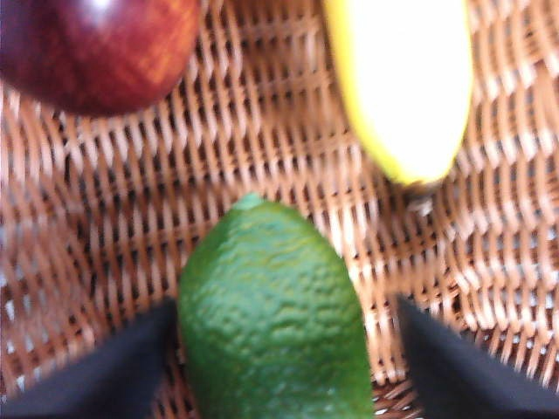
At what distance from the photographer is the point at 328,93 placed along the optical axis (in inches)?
5.80

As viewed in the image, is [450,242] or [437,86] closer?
[437,86]

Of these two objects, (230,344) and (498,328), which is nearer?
(230,344)

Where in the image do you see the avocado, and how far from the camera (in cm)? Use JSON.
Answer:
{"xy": [272, 316], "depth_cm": 9.6}

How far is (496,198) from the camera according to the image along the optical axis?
0.137 meters

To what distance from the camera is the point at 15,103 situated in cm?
12.9

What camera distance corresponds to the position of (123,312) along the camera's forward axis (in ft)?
0.472

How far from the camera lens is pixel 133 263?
0.471 feet

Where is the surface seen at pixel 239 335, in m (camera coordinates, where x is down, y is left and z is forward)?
(0.030, 0.011, 0.096)

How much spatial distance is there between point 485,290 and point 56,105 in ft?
0.492

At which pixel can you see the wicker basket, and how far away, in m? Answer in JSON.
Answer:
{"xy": [262, 149], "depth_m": 0.146}

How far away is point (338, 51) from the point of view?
0.128 meters

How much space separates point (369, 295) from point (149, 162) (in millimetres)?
95

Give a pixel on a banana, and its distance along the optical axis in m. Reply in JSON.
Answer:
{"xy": [403, 83], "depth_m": 0.115}

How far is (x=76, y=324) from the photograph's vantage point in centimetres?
13.4

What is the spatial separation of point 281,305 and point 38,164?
96mm

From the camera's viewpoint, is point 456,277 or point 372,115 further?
point 456,277

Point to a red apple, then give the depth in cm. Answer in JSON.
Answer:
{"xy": [95, 49], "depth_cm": 9.3}

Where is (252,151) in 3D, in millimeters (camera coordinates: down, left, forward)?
(-22, 12, 146)

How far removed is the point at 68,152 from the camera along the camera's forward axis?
5.50 inches

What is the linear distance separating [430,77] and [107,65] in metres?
0.086
